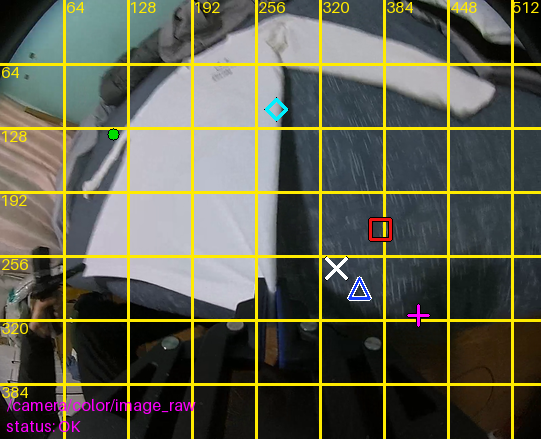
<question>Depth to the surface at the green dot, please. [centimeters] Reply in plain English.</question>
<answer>From where the picture was taken, the surface at the green dot is about 69.3 cm away.</answer>
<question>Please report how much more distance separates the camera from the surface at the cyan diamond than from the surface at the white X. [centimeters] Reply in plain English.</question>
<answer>The surface at the cyan diamond sits deeper in the scene than the surface at the white X, by 7.0 cm.</answer>
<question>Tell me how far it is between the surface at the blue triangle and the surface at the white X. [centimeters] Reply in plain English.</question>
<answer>In the real scene, the surface at the blue triangle and the surface at the white X are separated by 2.3 cm, point to point.</answer>
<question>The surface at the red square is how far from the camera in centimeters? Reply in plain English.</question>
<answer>The surface at the red square appears at a camera distance of 14.2 cm.</answer>
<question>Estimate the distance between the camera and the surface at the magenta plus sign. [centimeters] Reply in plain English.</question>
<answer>The surface at the magenta plus sign appears at a camera distance of 11.3 cm.</answer>
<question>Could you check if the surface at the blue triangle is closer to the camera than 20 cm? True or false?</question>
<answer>true</answer>
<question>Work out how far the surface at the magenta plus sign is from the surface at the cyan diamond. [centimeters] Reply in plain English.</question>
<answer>A string stretched from the surface at the magenta plus sign to the surface at the cyan diamond would measure 25.4 cm.</answer>
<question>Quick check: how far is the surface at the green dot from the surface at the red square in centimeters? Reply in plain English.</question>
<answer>The actual distance between the surface at the green dot and the surface at the red square is close to 109.1 cm.</answer>
